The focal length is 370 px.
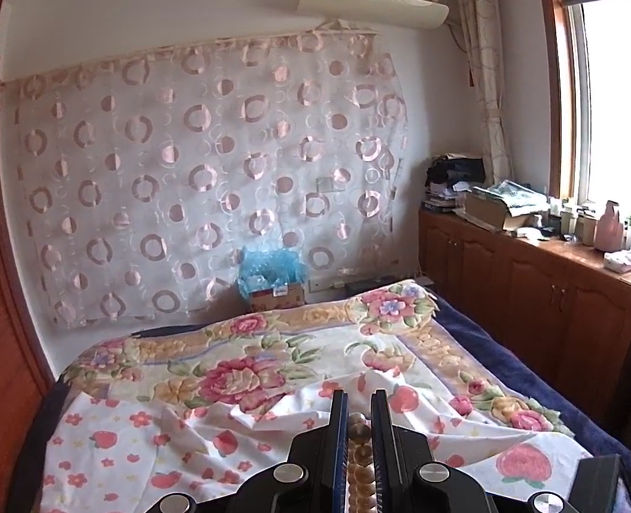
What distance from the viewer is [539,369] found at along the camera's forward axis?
1.423 metres

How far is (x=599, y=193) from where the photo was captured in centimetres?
150.1

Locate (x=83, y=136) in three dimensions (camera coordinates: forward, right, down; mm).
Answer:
(1607, -1241, -674)

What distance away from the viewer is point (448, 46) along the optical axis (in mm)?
2047

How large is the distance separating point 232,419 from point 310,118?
161.9 cm

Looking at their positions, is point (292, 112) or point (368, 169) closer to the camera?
point (292, 112)

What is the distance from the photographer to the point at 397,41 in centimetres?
196.4

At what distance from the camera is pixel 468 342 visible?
1147 mm

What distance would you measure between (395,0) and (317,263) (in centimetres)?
163.9

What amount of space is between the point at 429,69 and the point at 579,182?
1.145 m

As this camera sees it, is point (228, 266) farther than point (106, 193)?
Yes

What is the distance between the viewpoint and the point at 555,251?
1.327 m

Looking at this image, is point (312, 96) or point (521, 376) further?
point (312, 96)

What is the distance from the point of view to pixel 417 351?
114.8cm

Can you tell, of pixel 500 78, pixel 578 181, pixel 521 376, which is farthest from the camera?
pixel 500 78

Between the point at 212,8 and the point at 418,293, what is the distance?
1846 mm

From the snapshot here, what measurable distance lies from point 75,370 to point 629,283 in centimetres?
200.2

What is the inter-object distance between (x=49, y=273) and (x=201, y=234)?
0.950 m

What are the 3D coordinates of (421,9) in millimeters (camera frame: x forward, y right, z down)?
(1768, 562, -1496)

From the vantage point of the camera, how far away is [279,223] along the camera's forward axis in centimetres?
209.8

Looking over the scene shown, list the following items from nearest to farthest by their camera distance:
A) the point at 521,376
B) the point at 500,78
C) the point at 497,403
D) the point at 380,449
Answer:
the point at 380,449 → the point at 497,403 → the point at 521,376 → the point at 500,78

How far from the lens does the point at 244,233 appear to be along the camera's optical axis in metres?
2.045

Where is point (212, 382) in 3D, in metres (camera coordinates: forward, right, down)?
(1.073, -0.332, 0.382)
